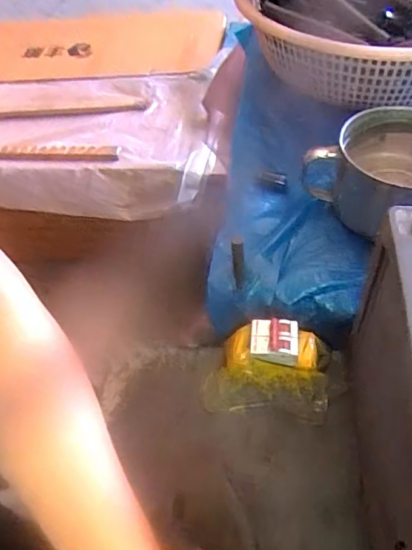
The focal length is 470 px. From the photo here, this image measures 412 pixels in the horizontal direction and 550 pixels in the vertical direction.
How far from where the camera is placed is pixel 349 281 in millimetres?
456

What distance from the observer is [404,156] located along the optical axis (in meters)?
0.504

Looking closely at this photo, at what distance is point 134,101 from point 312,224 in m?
1.044

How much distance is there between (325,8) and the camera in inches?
22.56

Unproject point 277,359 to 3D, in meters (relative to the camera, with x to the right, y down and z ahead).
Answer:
(0.069, 0.080, 0.445)

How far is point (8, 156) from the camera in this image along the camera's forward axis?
1257mm

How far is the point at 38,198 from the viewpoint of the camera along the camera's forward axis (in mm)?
1273

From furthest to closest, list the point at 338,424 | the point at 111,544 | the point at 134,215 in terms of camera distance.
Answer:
1. the point at 134,215
2. the point at 338,424
3. the point at 111,544

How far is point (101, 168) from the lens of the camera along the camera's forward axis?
1235 millimetres

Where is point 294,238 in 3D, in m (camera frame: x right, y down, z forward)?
(0.097, -0.040, 0.502)

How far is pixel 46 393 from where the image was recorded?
0.310m

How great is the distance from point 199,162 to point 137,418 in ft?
2.835

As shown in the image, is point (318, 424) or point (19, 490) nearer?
point (19, 490)

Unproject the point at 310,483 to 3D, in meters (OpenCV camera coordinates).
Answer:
(0.094, 0.184, 0.422)

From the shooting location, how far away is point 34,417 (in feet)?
1.021

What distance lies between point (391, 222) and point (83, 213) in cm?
106.9

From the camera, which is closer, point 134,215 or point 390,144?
point 390,144

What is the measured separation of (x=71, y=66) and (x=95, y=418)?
1600 mm

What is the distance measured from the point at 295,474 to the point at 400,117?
0.384m

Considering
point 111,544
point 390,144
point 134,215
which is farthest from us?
point 134,215

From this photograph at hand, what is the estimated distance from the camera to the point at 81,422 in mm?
313

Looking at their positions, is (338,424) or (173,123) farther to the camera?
(173,123)

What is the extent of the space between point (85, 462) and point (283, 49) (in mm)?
539
